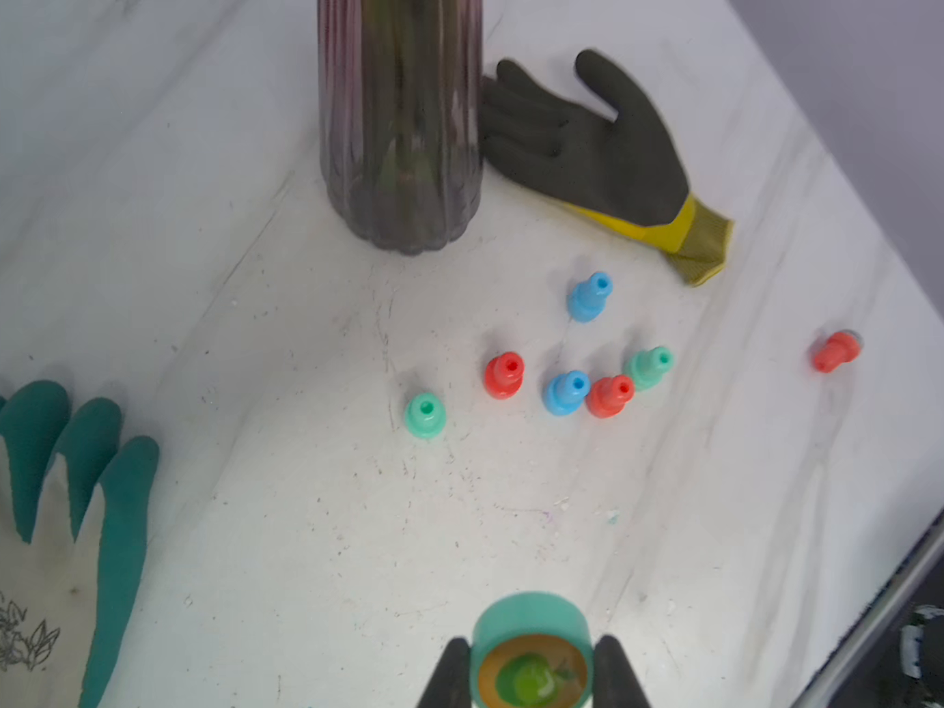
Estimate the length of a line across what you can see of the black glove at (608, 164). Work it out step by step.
True size ≈ 10.5 cm
Edges: (580, 212), (647, 98)
Size in the image = √((647 − 580)² + (212 − 98)²) = 132 px
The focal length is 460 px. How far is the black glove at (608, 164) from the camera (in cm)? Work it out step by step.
Depth = focal length × true size / size in the image = 460 × 10.5 / 132 = 36.6 cm
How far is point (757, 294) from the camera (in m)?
0.404
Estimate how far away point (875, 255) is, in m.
0.455
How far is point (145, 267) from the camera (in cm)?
28.2
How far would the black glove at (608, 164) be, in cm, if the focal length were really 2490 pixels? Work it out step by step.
Depth = focal length × true size / size in the image = 2490 × 10.5 / 132 = 198.1 cm
